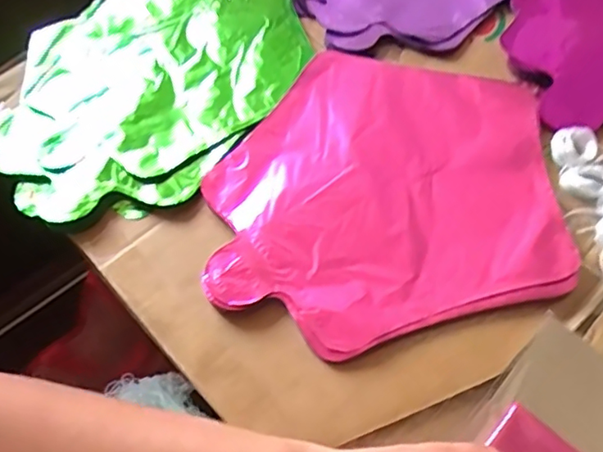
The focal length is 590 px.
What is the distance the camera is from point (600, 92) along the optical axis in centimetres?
44.6

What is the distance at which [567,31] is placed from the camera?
486 mm

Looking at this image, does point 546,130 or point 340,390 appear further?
point 546,130

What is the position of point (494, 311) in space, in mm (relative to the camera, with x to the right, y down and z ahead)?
(116, 52, 356)

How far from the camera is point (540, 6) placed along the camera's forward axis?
0.507 metres

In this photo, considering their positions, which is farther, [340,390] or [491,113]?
[491,113]

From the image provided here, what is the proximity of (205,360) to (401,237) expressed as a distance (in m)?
0.146

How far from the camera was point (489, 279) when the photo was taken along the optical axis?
1.192 ft

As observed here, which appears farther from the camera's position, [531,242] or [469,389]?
[531,242]

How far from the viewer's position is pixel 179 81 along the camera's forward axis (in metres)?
0.489

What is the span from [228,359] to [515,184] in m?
0.220

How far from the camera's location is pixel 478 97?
444 mm

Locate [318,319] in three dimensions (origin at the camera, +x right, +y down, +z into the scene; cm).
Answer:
(1.0, 5.7, 35.8)

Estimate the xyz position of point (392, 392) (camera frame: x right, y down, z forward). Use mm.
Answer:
(52, 95, 338)

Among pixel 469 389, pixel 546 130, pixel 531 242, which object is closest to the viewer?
pixel 469 389

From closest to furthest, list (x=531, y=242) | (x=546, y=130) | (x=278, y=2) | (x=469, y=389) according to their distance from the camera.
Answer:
(x=469, y=389) → (x=531, y=242) → (x=546, y=130) → (x=278, y=2)

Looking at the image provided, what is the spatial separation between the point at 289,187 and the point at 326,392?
0.468 feet

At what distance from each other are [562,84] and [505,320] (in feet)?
0.672

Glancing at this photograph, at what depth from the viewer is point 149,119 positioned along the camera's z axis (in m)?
0.458

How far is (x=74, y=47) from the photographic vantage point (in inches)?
20.83

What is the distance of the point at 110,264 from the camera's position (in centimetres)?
40.5

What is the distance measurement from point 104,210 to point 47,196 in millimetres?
55

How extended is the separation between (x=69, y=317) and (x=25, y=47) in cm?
38.6
